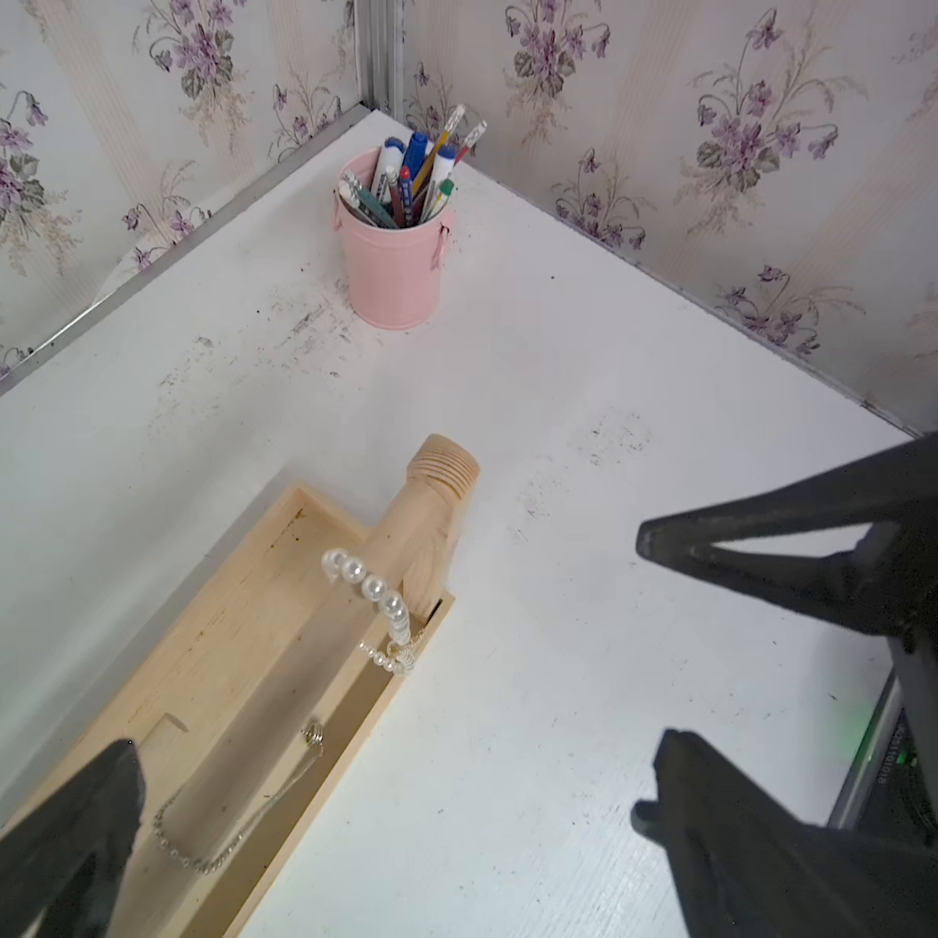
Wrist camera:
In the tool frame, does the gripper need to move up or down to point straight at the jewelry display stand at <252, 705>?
down
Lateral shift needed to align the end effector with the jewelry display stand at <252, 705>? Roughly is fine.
5 cm left
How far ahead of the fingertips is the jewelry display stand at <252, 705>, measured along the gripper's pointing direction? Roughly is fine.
5 cm
